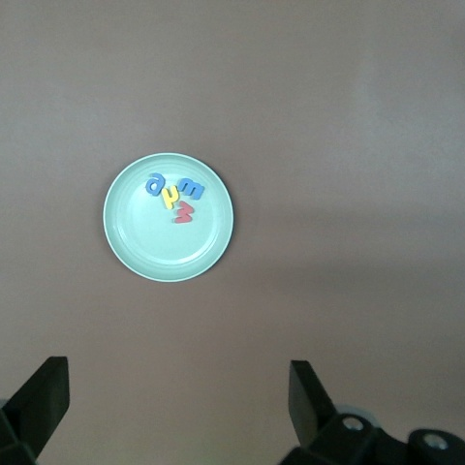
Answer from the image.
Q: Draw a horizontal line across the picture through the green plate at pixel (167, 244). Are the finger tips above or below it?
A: below
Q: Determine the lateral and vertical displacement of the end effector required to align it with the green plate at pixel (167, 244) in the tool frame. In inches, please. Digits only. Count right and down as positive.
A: -1.9, -0.4
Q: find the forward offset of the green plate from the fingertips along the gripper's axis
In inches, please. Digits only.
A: 17.3
